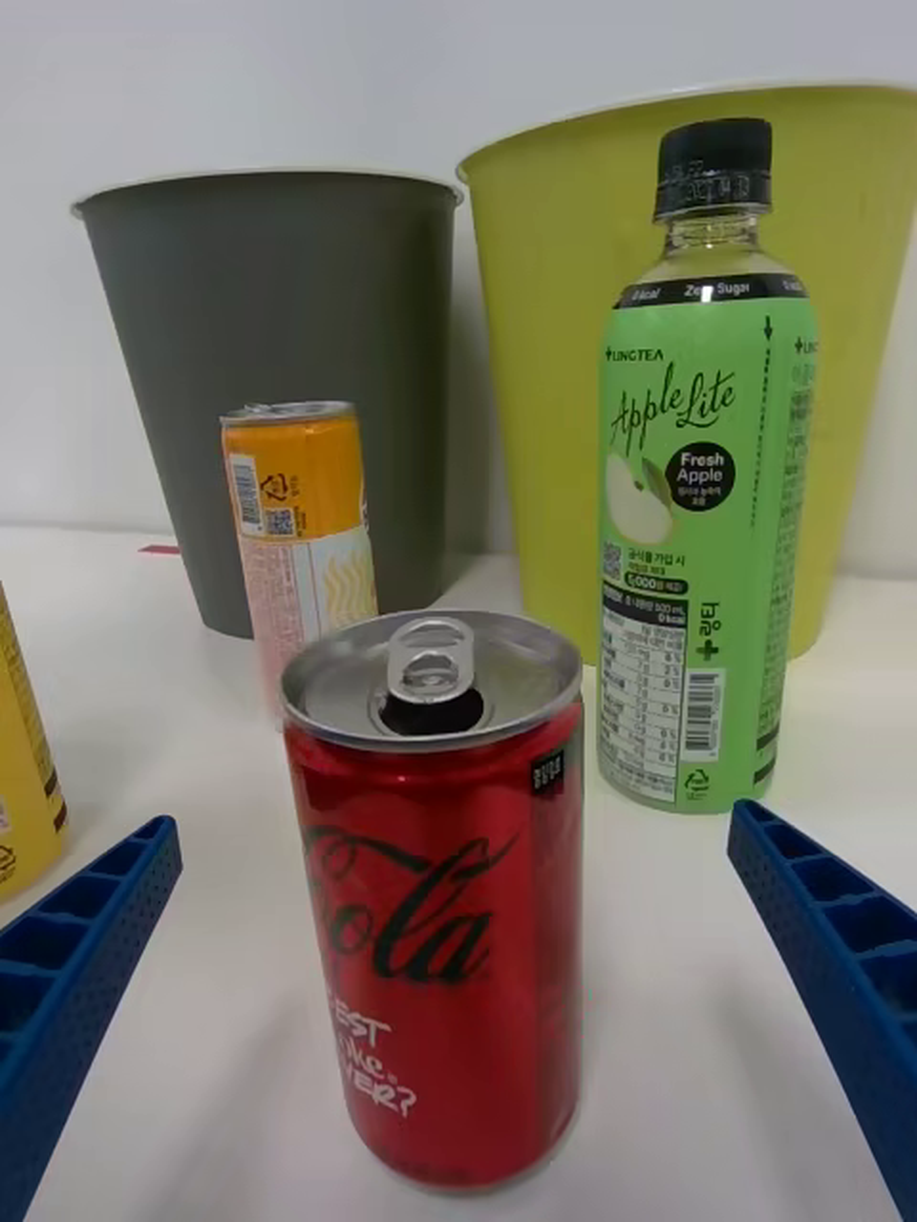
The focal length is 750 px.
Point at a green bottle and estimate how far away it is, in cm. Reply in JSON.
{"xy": [705, 384], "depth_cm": 20.3}
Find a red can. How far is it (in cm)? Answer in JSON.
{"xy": [440, 804], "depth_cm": 11.0}
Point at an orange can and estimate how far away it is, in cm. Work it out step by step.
Position in the image: (297, 489)
Endpoints: (243, 559), (369, 545)
Apparent span = sqrt((369 - 243)^2 + (559 - 545)^2) = 127 px
True span ≈ 4.9 cm
Distance = focal length * true span / apparent span = 750 * 4.9 / 127 = 28.9 cm
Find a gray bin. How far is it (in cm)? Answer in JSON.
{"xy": [209, 298], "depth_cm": 34.1}
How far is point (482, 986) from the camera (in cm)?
12.4
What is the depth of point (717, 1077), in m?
0.17
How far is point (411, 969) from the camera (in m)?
0.12
